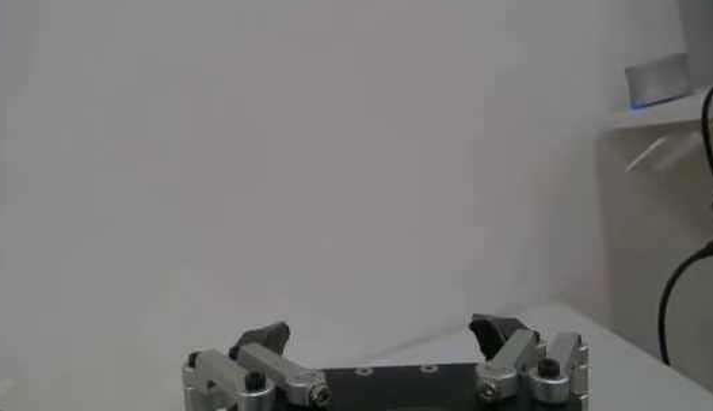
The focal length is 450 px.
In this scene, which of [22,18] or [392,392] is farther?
[22,18]

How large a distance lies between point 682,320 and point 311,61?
0.637 meters

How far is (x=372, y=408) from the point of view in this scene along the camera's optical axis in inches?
5.46

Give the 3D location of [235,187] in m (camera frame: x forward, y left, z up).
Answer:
(0.552, 0.149, 0.021)

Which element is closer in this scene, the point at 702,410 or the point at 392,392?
the point at 392,392

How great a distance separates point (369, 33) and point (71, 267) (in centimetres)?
46.8

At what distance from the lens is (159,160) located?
1.780 ft

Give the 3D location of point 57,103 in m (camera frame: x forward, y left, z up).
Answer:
(0.522, 0.349, 0.118)

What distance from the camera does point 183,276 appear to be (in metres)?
0.562

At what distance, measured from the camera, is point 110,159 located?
1.768 ft

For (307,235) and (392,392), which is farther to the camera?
(307,235)

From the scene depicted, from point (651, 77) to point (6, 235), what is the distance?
0.799 metres

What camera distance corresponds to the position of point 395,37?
0.542 metres

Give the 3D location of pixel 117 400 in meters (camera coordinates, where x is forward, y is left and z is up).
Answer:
(0.577, 0.317, -0.258)

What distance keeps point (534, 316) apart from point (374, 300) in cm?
20.9

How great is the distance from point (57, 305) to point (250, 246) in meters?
0.255

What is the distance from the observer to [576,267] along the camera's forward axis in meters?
0.610

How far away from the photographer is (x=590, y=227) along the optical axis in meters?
0.603

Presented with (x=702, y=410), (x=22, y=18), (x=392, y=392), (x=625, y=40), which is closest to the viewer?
(x=392, y=392)

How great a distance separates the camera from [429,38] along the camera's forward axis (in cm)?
54.6

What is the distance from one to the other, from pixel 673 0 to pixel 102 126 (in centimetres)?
72.0

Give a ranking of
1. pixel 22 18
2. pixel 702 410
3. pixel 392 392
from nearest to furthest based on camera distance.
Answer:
pixel 392 392 < pixel 702 410 < pixel 22 18

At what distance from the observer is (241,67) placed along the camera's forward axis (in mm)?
532
